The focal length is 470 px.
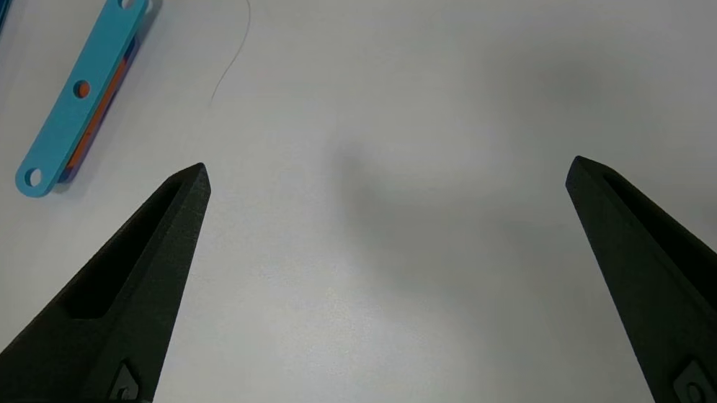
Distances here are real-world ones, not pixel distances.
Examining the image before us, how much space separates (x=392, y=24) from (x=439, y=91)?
41 mm

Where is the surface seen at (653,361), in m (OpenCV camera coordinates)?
(0.056, 0.030, 0.090)

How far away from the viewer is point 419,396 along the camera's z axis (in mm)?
208

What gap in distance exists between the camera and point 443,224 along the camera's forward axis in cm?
21.3

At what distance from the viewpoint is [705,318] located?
0.07 m

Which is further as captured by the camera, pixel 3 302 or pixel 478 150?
pixel 3 302

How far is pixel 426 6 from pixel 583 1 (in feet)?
0.23

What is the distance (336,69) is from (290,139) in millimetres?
41

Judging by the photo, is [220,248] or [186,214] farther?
[220,248]

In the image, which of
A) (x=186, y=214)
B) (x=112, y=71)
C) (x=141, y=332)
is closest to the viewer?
(x=141, y=332)

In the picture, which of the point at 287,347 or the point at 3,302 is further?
the point at 3,302

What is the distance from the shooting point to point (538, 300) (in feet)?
0.67

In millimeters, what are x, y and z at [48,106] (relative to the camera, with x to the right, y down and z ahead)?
(-165, -50, 245)

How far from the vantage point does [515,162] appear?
8.31 inches

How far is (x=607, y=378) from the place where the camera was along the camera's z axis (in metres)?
0.20

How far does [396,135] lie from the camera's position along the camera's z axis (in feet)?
0.72

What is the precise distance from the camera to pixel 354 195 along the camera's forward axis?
219 mm

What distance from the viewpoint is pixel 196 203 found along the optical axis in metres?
0.11

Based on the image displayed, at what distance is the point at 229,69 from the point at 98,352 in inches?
7.43

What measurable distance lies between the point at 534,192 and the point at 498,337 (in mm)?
66

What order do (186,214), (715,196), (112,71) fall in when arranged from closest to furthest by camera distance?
(186,214) → (715,196) → (112,71)

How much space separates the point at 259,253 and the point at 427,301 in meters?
0.08

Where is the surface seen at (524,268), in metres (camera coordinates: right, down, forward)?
(0.073, 0.029, 0.207)
